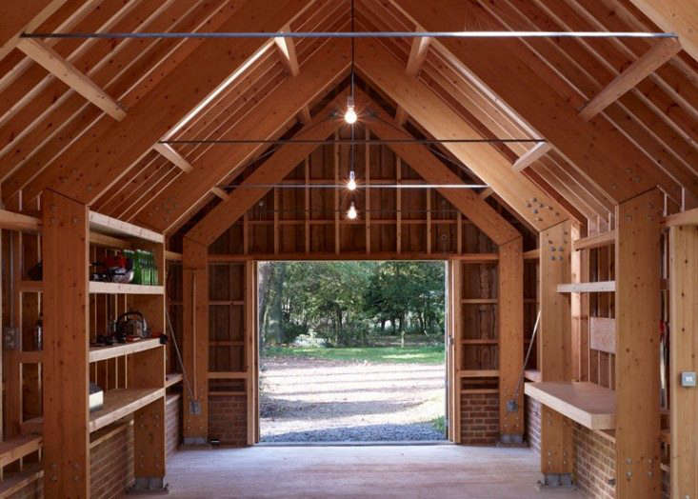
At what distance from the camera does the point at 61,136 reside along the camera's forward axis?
616 cm

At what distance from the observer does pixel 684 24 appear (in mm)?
4152

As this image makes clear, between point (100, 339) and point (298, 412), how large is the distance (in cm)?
857

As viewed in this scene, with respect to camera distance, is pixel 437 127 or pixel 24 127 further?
pixel 437 127

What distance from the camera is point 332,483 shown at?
9047 millimetres

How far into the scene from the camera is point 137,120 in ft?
21.1

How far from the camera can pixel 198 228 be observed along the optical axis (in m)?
11.2

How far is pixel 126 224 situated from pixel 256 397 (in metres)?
4.95

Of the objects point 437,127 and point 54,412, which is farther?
point 437,127

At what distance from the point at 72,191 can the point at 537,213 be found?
5.18 m

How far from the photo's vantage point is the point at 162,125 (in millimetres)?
6438

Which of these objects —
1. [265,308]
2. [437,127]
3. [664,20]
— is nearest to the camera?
[664,20]

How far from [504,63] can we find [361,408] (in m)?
11.0

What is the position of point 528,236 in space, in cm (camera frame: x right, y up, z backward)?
(264, 19, -1145)

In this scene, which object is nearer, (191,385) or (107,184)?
(107,184)

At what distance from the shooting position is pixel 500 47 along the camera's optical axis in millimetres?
6426

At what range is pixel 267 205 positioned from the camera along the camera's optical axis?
38.2ft

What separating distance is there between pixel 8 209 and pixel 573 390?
18.5 ft

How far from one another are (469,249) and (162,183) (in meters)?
4.92

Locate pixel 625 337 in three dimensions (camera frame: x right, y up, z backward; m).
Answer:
(2.22, -0.71, -6.23)

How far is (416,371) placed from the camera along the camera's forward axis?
2098 centimetres

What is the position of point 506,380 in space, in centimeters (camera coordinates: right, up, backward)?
(229, -191, -1133)

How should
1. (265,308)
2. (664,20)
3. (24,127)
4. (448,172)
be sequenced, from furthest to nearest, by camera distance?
(265,308), (448,172), (24,127), (664,20)
